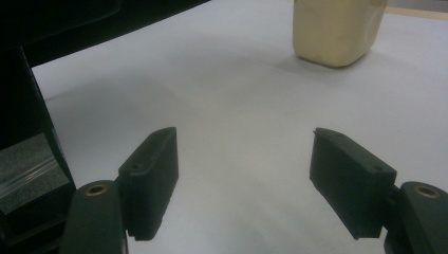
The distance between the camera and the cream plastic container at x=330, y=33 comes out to 26 cm.
